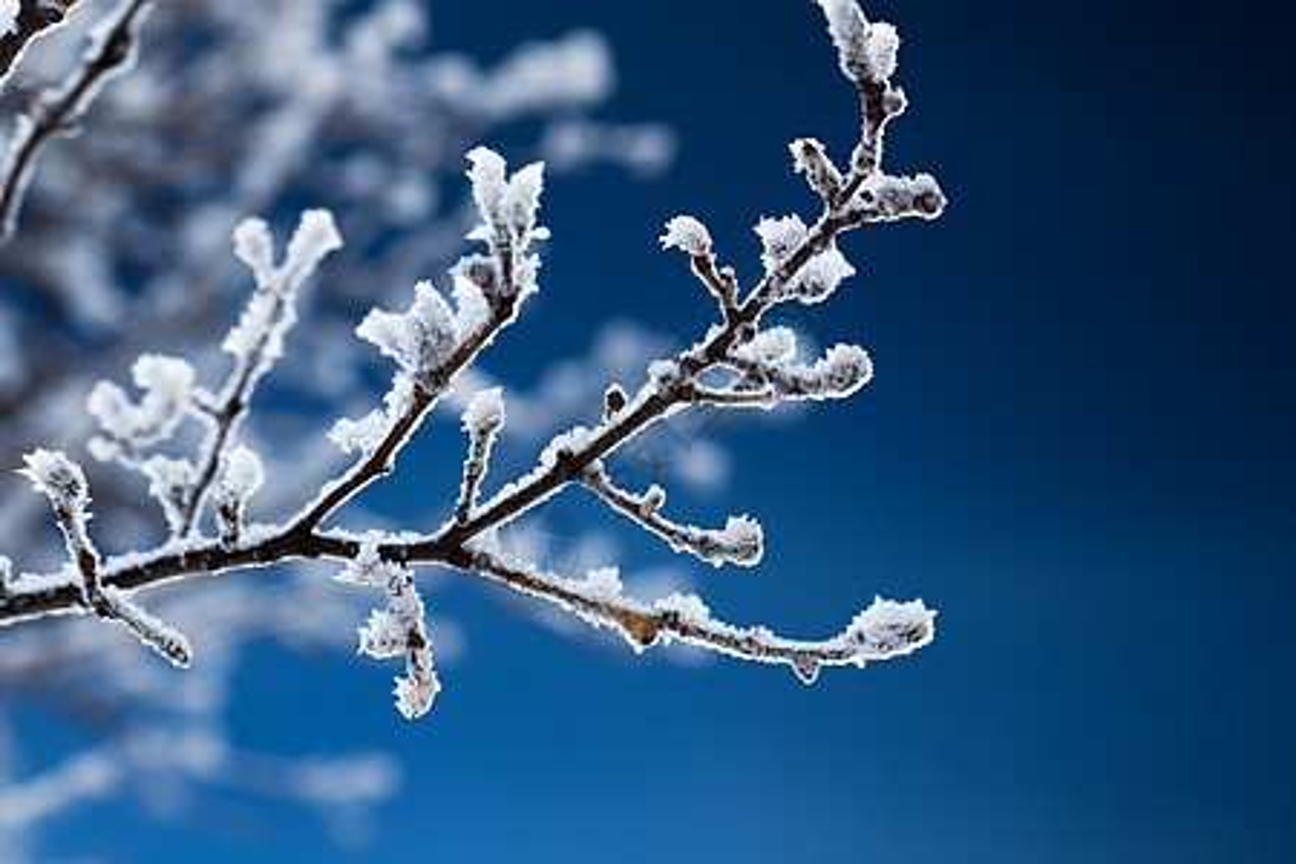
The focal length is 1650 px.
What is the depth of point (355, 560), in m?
0.28
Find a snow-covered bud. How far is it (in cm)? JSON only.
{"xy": [505, 208], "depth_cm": 26.0}
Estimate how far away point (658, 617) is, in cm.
28.8
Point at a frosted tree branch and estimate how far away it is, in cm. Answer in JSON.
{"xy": [681, 534], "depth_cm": 29.5}
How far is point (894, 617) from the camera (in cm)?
29.1
